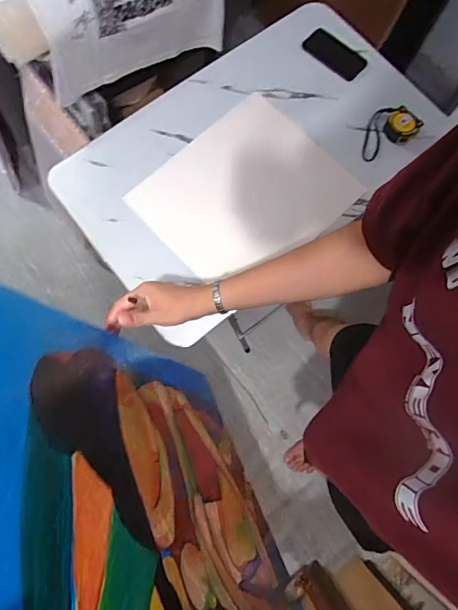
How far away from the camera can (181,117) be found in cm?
94.5

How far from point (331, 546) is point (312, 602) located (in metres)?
0.189

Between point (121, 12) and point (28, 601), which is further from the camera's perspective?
point (121, 12)

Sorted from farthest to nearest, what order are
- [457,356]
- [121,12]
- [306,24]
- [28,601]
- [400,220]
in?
[306,24] → [121,12] → [400,220] → [457,356] → [28,601]

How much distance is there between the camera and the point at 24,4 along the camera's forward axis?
2.570 ft

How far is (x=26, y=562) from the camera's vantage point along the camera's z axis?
0.879 feet

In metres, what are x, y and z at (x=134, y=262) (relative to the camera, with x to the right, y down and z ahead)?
(-0.193, -0.086, 0.878)

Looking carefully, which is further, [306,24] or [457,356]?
[306,24]

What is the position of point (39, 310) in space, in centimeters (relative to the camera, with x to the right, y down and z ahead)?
(-18.6, 0.6, 42.4)

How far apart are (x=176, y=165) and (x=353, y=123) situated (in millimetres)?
410

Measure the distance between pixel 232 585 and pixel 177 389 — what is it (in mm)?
276

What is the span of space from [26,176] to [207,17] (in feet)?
2.893

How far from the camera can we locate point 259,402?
1432 mm

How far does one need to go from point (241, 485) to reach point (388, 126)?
2.629 ft

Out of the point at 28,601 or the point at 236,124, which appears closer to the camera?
the point at 28,601

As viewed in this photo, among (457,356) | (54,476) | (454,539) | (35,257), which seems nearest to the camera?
(454,539)

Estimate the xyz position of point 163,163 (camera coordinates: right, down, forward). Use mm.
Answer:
(-142, -308, 938)

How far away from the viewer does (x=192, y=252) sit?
2.880 ft

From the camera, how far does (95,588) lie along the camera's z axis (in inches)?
12.24

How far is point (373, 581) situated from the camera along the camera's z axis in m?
1.151

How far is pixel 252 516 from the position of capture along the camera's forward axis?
28.15 inches

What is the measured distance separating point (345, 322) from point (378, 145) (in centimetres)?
38.7

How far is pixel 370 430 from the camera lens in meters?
0.521
